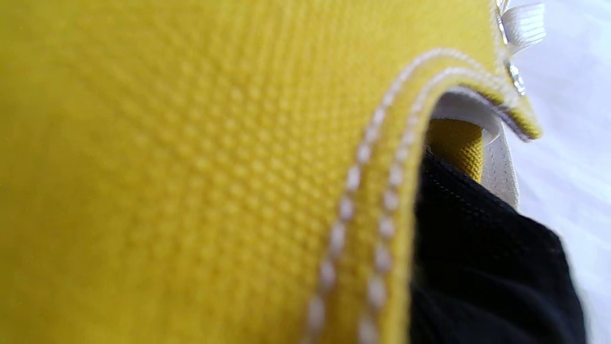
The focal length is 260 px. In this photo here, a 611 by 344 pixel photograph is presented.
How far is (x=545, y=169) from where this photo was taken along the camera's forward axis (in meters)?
0.376

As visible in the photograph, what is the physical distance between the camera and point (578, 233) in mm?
357

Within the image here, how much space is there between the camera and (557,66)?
399 mm

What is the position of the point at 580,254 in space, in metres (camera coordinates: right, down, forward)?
(0.389, 0.113, 0.352)

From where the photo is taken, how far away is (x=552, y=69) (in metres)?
0.399

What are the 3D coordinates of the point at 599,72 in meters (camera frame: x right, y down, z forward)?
(0.462, -0.154, 0.390)

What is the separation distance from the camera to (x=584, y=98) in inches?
15.22

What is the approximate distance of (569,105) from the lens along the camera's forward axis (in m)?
0.388

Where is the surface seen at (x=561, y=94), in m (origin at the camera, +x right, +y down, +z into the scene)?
(0.401, -0.120, 0.391)

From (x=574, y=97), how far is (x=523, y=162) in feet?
0.435

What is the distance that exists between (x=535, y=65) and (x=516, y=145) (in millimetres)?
137

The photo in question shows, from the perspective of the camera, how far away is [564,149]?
0.379 metres

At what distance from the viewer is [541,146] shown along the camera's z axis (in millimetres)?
383

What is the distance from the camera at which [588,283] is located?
0.346m
